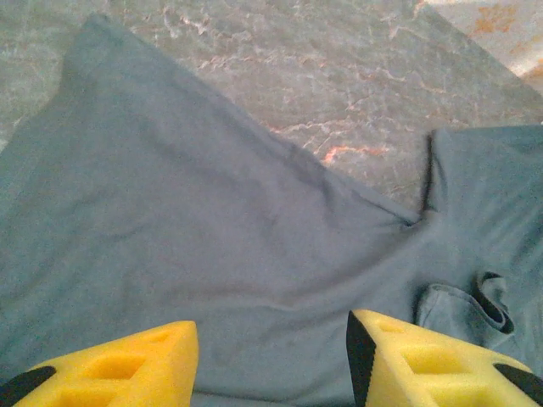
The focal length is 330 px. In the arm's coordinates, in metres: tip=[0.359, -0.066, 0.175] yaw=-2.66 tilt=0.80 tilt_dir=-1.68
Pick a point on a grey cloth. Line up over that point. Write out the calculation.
Grey cloth: at (155, 209)
Spot straight below the gripper: (159, 293)
Error right in the picture ≈ -0.006 m
Error up in the picture ≈ 0.060 m
Picture right, in the arm's axes = (cos(yaw), sin(yaw)) = (cos(-2.66), sin(-2.66)) = (-0.886, -0.463)
Picture up, in the arm's axes = (-sin(yaw), cos(yaw)) = (0.463, -0.886)
Move = error right × picture right + error up × picture up = -0.006 × (-0.886, -0.463) + 0.060 × (0.463, -0.886) = (0.033, -0.050) m
Target = tip + move = (0.359, -0.066) + (0.033, -0.050) = (0.392, -0.116) m
Distance to move = √(0.033² + (-0.050)²) = 0.060 m
Lined up before the move (within 0.02 m)? 0.060 ≥ 0.02, so no
